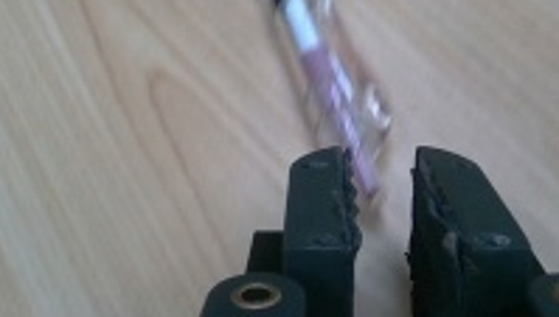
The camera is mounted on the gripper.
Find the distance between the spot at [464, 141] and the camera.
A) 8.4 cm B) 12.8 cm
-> B
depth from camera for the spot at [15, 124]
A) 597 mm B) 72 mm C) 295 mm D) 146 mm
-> D
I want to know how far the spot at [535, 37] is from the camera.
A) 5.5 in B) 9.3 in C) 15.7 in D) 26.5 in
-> A
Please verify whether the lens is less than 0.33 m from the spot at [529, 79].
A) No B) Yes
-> B
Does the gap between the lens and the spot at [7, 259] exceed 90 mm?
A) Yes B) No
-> A
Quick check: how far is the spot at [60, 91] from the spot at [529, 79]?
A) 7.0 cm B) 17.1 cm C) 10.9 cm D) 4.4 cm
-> C
